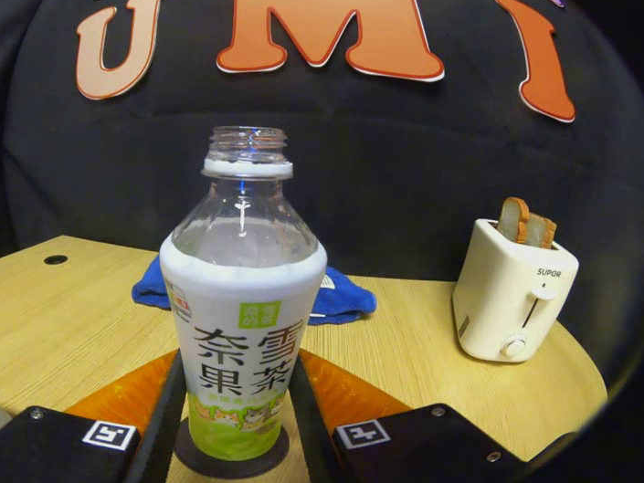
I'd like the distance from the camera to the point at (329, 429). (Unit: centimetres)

7 cm

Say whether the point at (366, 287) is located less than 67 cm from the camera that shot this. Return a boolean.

True

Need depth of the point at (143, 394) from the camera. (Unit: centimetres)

8 cm

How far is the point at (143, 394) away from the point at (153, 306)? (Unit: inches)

11 in

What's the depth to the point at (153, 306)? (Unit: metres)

0.32 m

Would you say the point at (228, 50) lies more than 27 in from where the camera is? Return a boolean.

False

